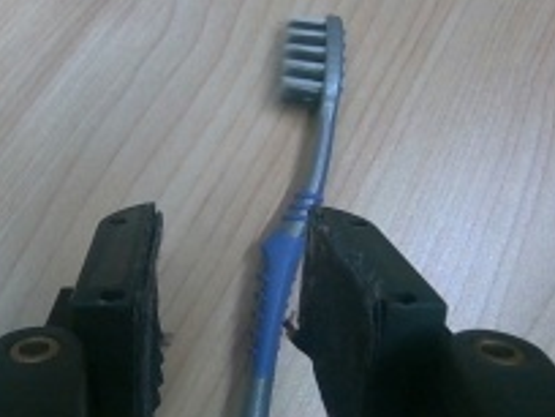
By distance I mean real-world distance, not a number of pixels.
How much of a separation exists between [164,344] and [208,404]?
0.75 inches

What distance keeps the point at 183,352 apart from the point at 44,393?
0.306ft

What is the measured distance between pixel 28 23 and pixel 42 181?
5.1cm

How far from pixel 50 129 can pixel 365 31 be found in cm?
10.1

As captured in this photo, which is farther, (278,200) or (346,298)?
(278,200)

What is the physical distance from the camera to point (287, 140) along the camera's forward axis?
0.577 ft

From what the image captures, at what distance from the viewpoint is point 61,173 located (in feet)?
0.526

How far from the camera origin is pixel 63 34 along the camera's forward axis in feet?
0.568

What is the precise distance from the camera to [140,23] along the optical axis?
179mm

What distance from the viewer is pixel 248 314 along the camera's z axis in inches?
6.25

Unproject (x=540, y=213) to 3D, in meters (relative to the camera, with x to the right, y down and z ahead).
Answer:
(0.073, 0.002, 0.183)

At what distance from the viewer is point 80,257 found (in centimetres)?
15.4

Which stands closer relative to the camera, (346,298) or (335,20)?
(346,298)

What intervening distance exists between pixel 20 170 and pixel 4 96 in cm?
2.4

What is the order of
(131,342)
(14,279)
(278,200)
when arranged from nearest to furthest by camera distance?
1. (131,342)
2. (14,279)
3. (278,200)

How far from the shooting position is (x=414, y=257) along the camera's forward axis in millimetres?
172

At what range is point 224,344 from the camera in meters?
0.155

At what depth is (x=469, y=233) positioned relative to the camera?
6.98 inches

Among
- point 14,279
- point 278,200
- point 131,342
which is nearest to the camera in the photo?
point 131,342

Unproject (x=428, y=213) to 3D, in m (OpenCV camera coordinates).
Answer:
(0.042, 0.002, 0.177)

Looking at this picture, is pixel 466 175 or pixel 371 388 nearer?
pixel 371 388

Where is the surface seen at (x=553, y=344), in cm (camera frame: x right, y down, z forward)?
(7.3, 3.7, 17.2)

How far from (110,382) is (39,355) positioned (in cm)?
1.1
